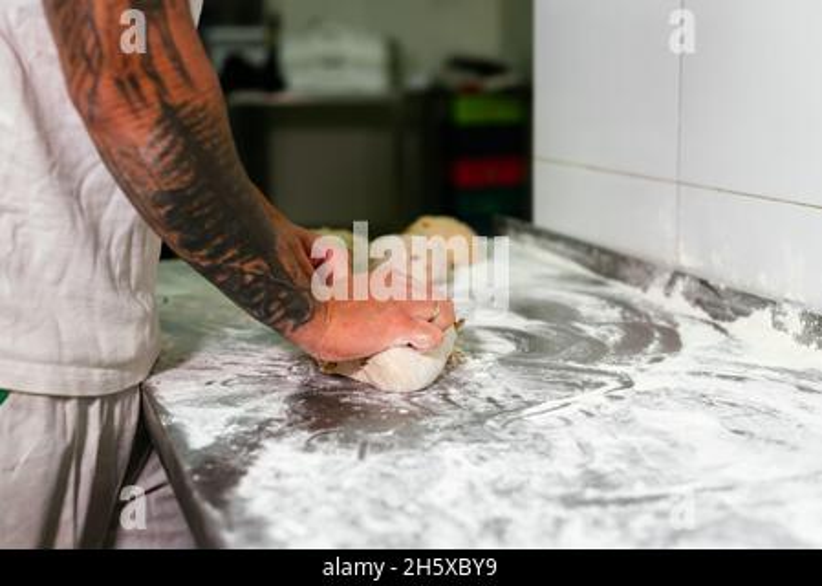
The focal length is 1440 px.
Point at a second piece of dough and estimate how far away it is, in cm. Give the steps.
Position in the image: (400, 367)
Edges: (326, 372), (449, 356)
Size in the image = sqrt((449 - 326)**2 + (372 - 356)**2) = 124 px
Physical size ~ 17.0 cm
Depth = focal length * physical size / size in the image = 1440 * 17.0 / 124 = 197.4 cm
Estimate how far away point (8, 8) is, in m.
1.847
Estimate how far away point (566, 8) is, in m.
2.840
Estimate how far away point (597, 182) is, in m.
2.760
